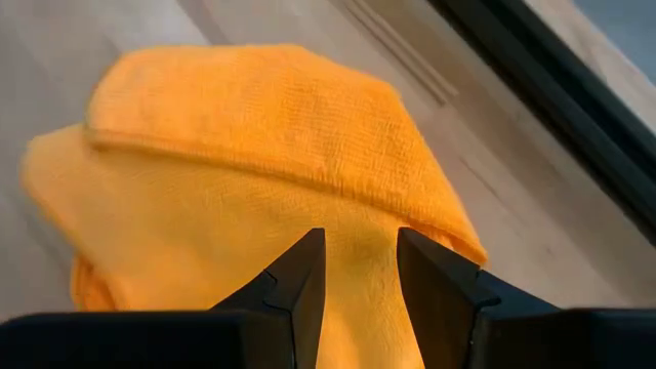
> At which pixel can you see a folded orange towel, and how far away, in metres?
(256, 154), 0.117 m
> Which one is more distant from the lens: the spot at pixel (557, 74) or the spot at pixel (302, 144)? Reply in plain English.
Checking the spot at pixel (557, 74) against the spot at pixel (302, 144), the farther from the camera turns out to be the spot at pixel (557, 74).
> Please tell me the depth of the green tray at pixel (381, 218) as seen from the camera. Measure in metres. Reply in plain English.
This photo doesn't show any green tray.
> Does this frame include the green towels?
no
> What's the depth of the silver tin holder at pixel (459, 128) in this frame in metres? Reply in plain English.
This image doesn't seem to have a silver tin holder in it.
